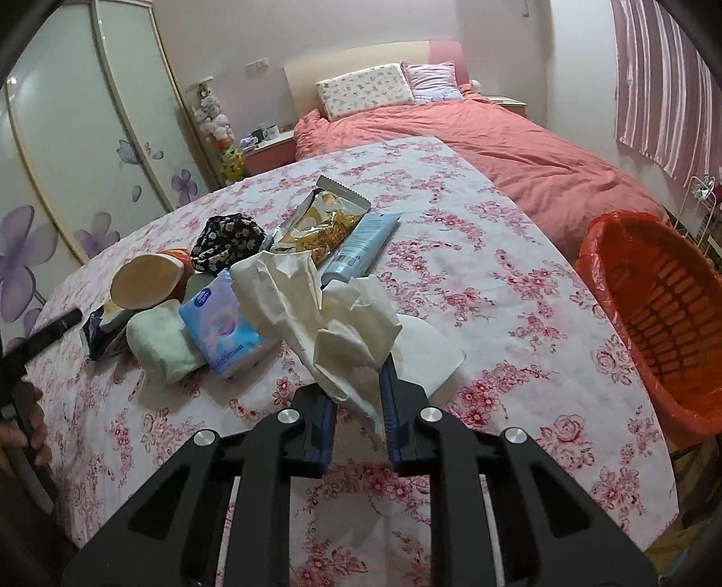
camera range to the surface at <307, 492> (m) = 0.116
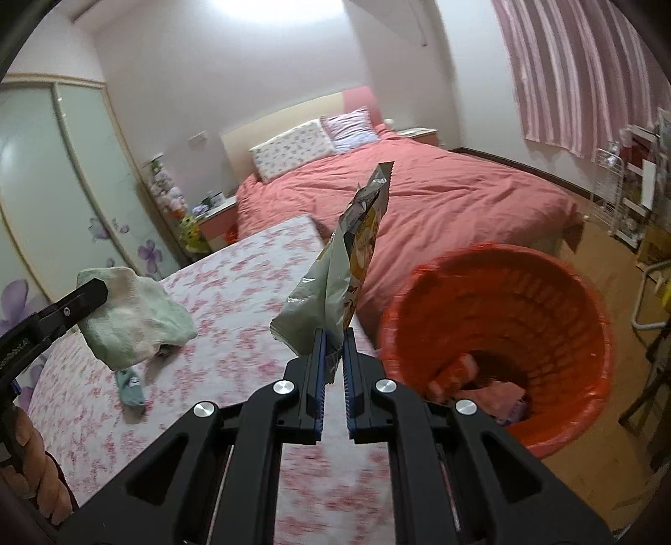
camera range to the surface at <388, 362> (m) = 0.235
